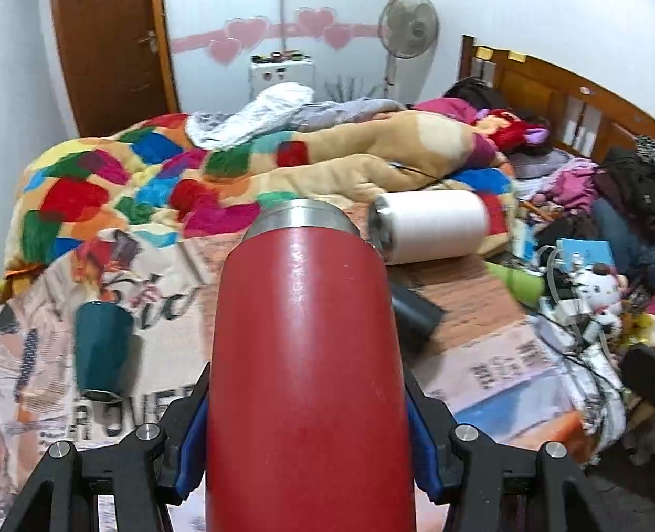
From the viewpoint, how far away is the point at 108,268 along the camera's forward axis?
1.414ft

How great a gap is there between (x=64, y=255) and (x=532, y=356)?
2.486ft

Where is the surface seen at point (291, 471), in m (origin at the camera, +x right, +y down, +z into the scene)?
(-0.007, 0.043, 0.058)

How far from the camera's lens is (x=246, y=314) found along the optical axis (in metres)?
0.080

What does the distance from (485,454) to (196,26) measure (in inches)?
86.49

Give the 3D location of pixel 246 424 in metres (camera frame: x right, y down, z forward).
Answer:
(-0.018, 0.035, 0.064)

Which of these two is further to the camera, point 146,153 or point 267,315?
point 146,153

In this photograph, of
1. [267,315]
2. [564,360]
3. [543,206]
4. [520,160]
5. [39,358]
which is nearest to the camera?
[267,315]

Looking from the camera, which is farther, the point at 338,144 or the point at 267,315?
the point at 338,144

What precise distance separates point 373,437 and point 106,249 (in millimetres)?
542

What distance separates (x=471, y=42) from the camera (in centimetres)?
123.4

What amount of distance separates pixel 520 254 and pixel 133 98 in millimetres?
2736

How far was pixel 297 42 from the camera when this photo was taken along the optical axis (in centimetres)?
171.4

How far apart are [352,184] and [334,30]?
1.752 meters

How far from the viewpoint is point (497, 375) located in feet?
0.943

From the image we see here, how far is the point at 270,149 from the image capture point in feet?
2.470

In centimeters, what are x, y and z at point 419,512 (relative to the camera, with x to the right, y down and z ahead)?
(8.0, 20.0, 20.0)

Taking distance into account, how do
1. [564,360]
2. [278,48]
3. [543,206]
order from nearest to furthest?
1. [564,360]
2. [543,206]
3. [278,48]

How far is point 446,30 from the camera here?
1417mm

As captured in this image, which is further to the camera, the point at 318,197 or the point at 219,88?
the point at 219,88

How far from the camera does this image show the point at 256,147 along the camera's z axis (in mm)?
759

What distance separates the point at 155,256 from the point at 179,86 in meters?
1.738

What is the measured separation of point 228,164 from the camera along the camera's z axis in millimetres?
740
